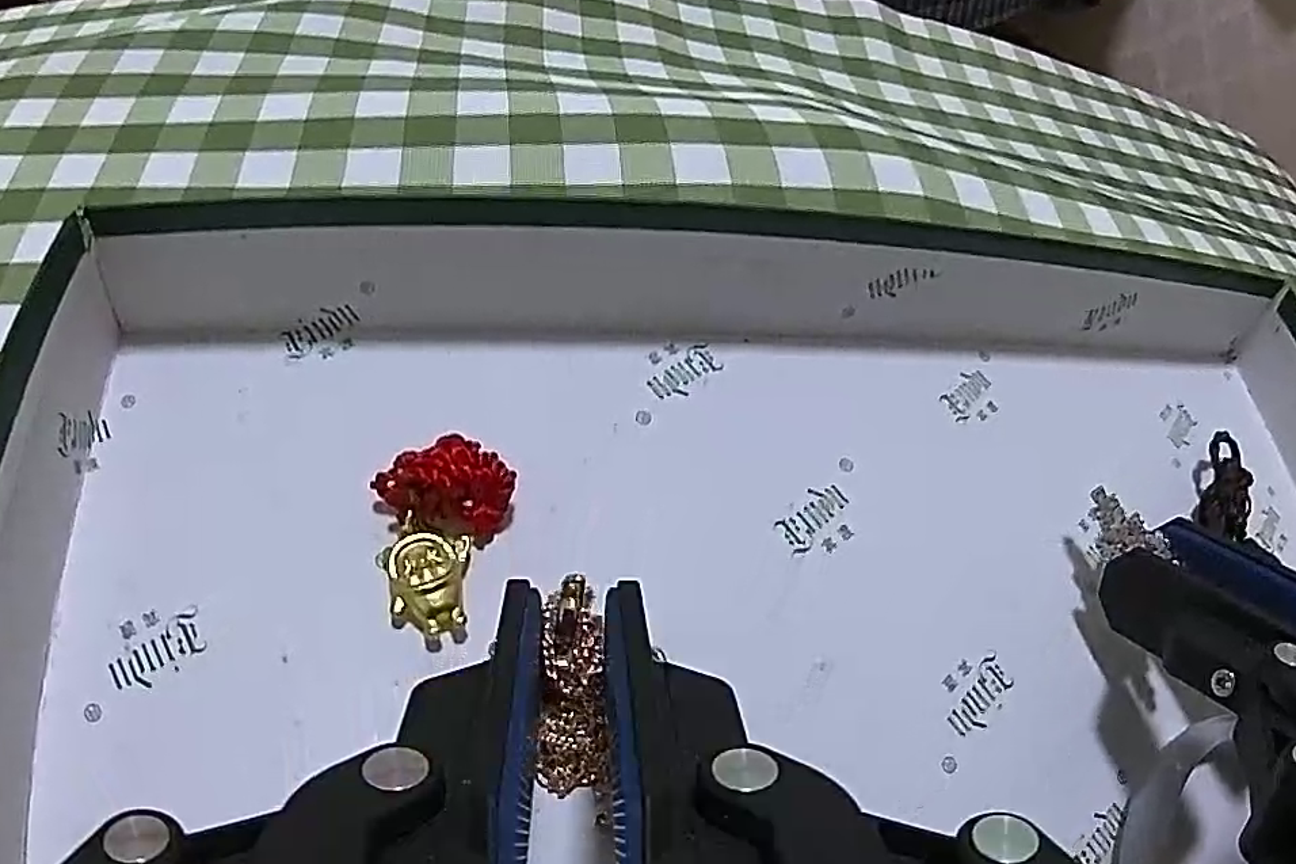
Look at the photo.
the red charm breadth (m): 0.02
point-to-point distance the tray at (x=842, y=441)–the red charm at (x=450, y=484) (m): 0.08
the red charm observed depth (m): 0.15
